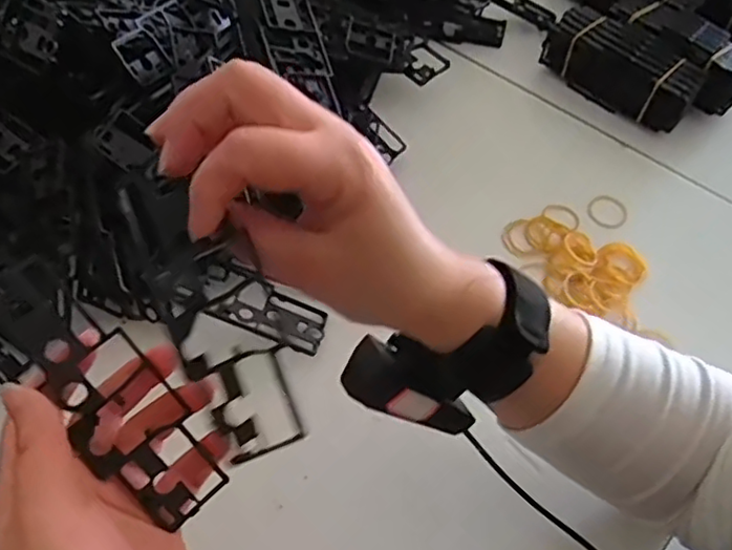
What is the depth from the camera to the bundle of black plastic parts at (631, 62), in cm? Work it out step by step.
Opposite edges: (551, 28), (691, 106)
Physical size across the view ≈ 13.3 cm
Apparent size = √((691 − 551)² + (106 − 28)²) = 160 px
Focal length ≈ 650 px
Depth = focal length × physical size ÷ apparent size = 650 × 13.3 ÷ 160 = 54.0 cm
